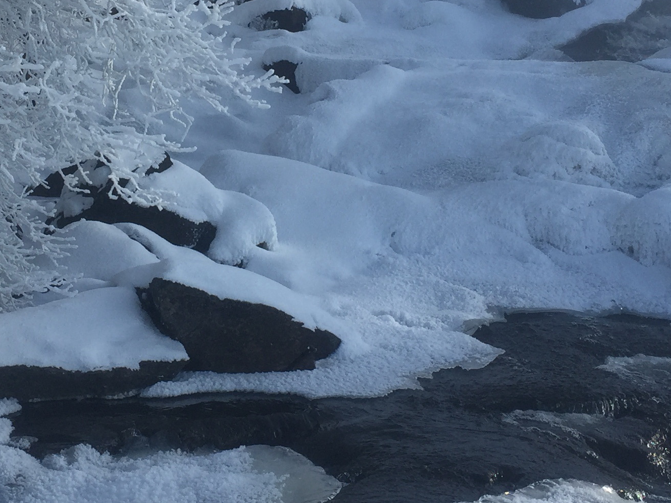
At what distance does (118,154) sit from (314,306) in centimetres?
124

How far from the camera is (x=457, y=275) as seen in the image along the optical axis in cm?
685

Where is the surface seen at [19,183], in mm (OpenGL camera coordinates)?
(-1620, 343, -5891)

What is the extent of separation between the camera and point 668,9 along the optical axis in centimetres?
1057

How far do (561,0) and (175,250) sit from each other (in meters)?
5.90

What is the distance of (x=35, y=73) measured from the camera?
16.2 feet

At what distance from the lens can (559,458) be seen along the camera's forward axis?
177 inches

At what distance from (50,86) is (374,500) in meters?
2.09

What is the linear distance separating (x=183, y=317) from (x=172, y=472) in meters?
1.11

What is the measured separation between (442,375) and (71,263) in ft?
6.41

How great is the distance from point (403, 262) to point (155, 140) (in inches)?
76.1

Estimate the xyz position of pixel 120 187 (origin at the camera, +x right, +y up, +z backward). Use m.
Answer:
(-1.10, 0.32, -5.93)

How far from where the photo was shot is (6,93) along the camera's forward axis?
4612 mm

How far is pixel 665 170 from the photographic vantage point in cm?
780

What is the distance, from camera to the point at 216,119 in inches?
338

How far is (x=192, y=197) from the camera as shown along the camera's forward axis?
21.7 feet

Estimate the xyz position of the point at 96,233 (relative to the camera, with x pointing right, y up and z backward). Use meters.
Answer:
(-1.25, 0.09, -6.04)

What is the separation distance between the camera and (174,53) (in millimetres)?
5244
